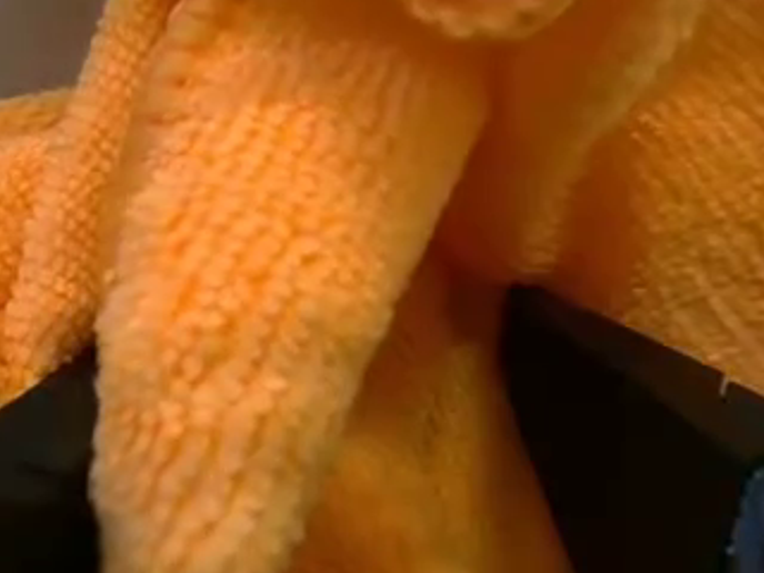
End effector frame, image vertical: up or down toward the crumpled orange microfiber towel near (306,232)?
Up.
